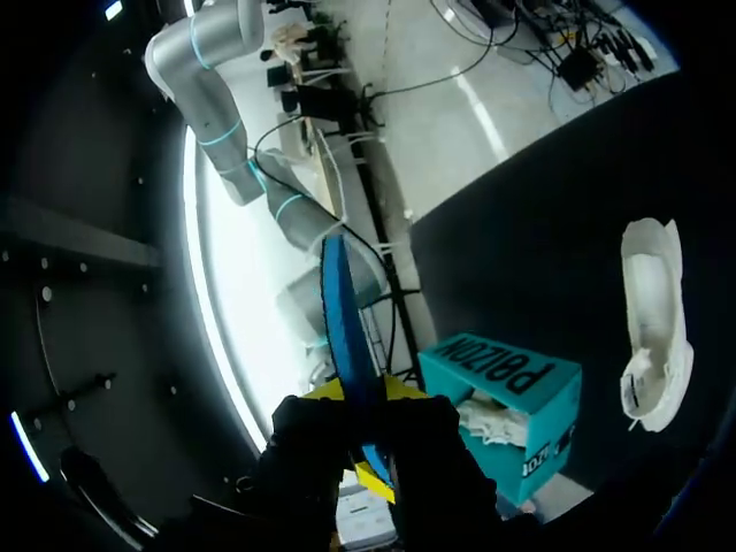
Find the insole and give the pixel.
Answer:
(346, 323)

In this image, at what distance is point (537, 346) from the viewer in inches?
15.28

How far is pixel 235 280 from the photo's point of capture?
2.835 metres

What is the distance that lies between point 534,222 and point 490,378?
0.950 ft

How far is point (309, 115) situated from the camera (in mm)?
1839

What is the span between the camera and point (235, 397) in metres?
2.369

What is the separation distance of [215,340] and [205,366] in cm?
45.7

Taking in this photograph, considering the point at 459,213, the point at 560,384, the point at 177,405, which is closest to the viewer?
the point at 560,384

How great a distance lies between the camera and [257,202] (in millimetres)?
2919

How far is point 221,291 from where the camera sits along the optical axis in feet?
9.163

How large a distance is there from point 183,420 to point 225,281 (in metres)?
2.017

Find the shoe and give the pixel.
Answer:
(656, 323)

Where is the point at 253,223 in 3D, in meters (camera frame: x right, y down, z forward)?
(-1.518, -0.773, 2.902)

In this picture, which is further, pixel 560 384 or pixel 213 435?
pixel 213 435

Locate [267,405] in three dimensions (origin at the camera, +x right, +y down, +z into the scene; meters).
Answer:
(-1.403, 1.716, 2.862)

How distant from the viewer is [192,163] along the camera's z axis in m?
2.525

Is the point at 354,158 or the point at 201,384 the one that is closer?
the point at 201,384

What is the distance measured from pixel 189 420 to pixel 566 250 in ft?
12.425

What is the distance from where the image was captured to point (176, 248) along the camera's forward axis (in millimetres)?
2425

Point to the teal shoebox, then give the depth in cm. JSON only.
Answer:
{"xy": [506, 381], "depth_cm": 35.0}
